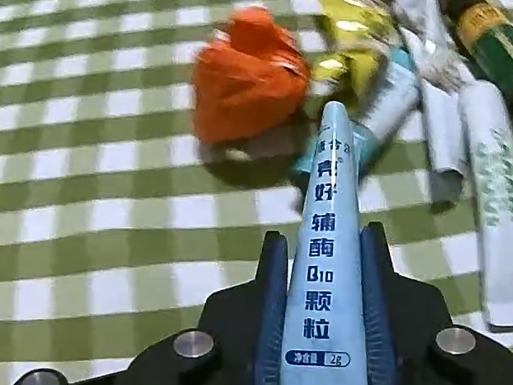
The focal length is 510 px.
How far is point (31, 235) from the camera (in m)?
0.154
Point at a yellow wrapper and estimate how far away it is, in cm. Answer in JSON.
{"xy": [352, 29], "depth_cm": 20.7}
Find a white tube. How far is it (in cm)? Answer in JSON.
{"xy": [505, 219], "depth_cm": 15.8}
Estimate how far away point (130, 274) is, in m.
0.148
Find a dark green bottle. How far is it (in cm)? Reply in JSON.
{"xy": [501, 54], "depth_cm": 19.9}
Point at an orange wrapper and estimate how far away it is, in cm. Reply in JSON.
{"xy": [244, 87], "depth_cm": 16.1}
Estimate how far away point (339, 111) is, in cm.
14.9
